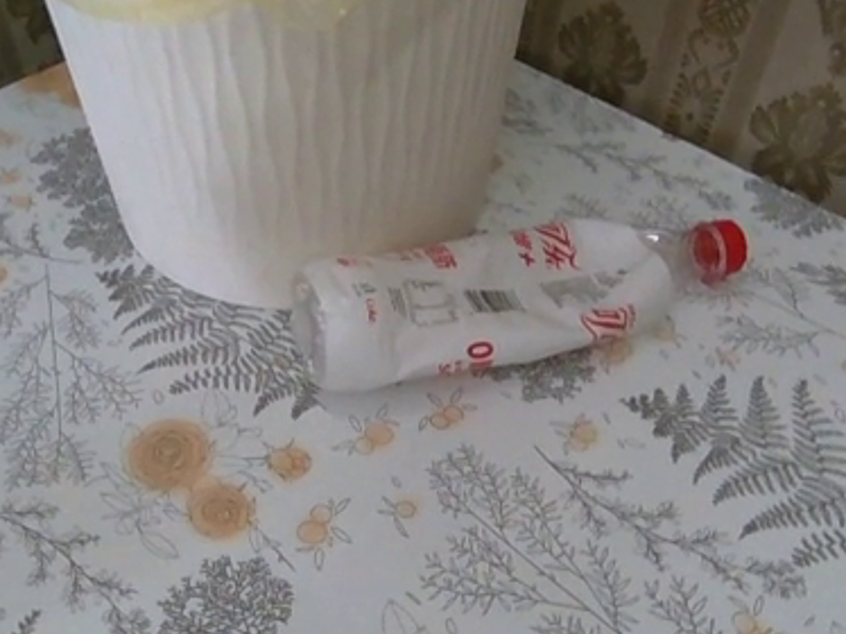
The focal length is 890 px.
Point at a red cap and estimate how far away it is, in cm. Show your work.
Pixel: (722, 247)
Opposite edges: (720, 220), (720, 279)
Size in the image = 279 - 220 = 59 px
Actual size ≈ 3.0 cm
Depth = focal length · actual size / size in the image = 890 · 3.0 / 59 = 45.3 cm
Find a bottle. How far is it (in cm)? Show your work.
Pixel: (480, 304)
Opposite edges: (295, 333), (744, 259)
Size in the image = √((744 - 295)² + (333 - 259)²) = 455 px
Actual size ≈ 23.3 cm
Depth = focal length · actual size / size in the image = 890 · 23.3 / 455 = 45.6 cm
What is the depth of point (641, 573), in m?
0.362
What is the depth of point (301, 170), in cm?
39.8
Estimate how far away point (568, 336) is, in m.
0.420
